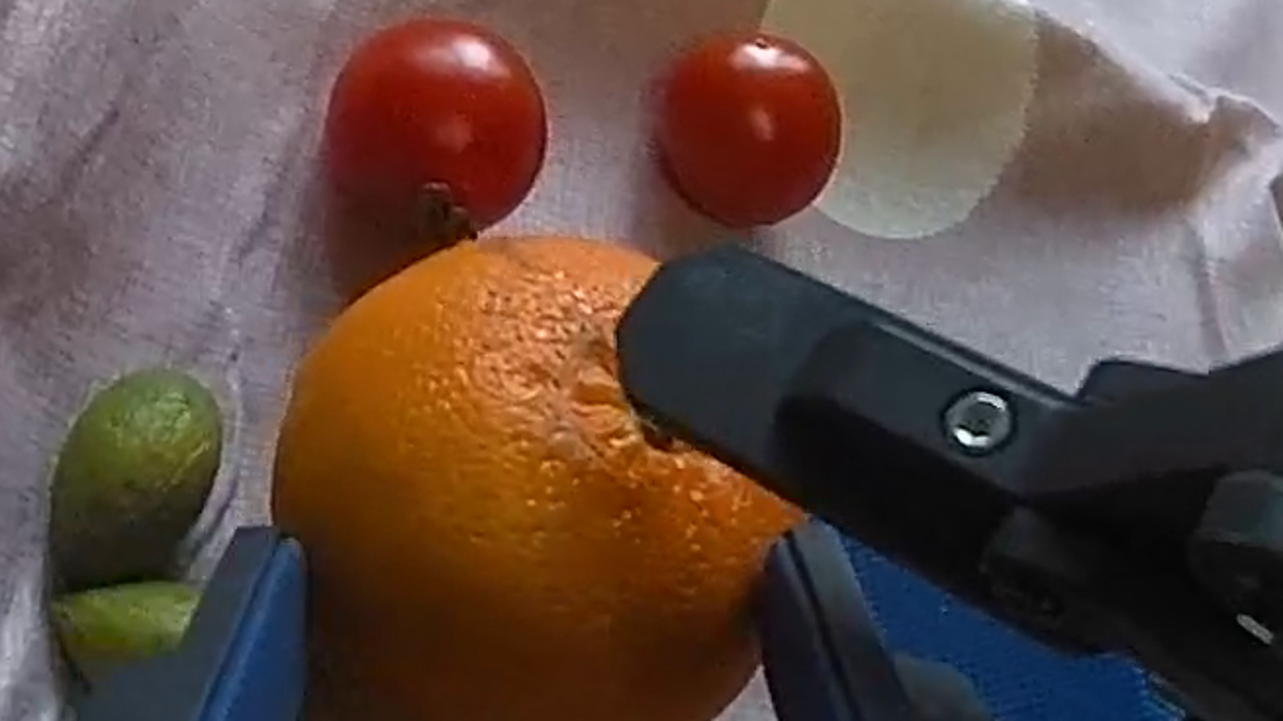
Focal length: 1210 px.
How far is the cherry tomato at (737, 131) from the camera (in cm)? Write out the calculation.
True size ≈ 3.1 cm
Edges: (655, 131), (841, 131)
Size in pixels = 841 - 655 = 186 px
Depth = focal length * true size / size in pixels = 1210 * 3.1 / 186 = 20.2 cm
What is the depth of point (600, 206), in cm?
19.6
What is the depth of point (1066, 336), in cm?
23.0
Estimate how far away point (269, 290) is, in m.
0.16
